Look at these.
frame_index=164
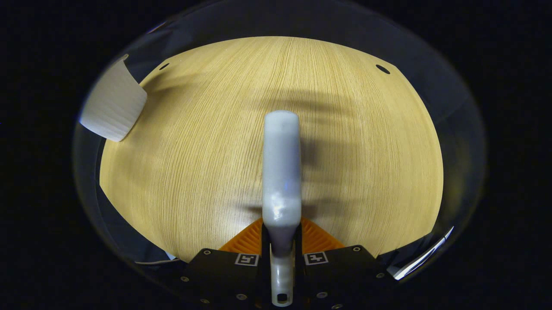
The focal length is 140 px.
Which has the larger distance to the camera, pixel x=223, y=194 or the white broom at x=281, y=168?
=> pixel x=223, y=194
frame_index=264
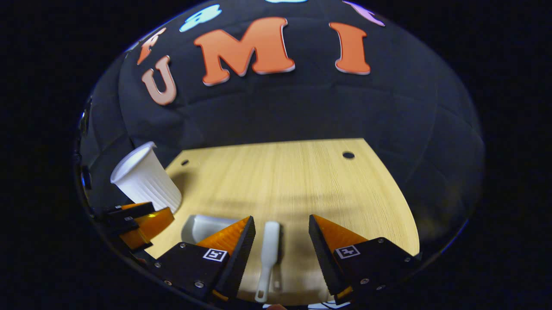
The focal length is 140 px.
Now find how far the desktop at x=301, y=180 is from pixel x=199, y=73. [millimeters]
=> around 637 mm
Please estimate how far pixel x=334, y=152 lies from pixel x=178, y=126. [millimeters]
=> around 807 mm
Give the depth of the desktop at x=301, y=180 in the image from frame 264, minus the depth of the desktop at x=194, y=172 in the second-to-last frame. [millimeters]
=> 291 mm
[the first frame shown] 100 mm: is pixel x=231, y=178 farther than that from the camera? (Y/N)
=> Y
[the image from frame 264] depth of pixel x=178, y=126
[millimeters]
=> around 591 mm
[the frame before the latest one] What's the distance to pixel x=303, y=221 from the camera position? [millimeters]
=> around 119 mm
